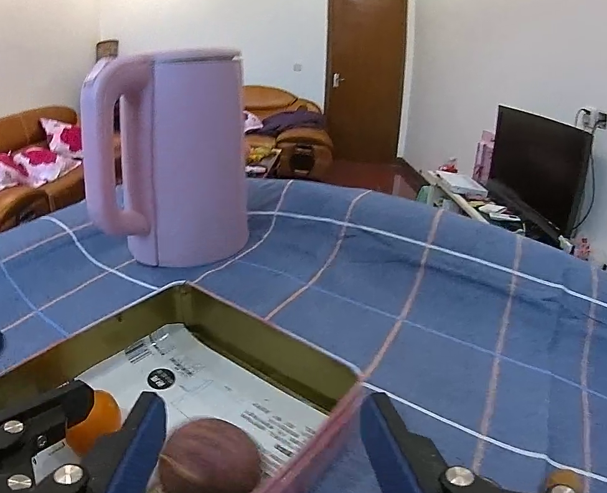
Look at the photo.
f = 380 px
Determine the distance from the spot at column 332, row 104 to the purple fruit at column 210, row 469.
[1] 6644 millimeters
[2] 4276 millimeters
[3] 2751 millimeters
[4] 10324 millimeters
2
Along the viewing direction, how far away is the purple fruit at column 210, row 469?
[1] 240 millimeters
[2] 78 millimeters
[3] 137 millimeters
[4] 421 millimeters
3
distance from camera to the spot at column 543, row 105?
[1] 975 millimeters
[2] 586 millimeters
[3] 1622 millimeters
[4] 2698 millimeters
3
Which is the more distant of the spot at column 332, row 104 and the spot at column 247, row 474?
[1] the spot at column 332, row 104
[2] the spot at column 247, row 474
1
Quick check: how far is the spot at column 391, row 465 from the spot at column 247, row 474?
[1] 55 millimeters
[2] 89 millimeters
2
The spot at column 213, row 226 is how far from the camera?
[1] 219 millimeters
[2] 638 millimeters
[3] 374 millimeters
3
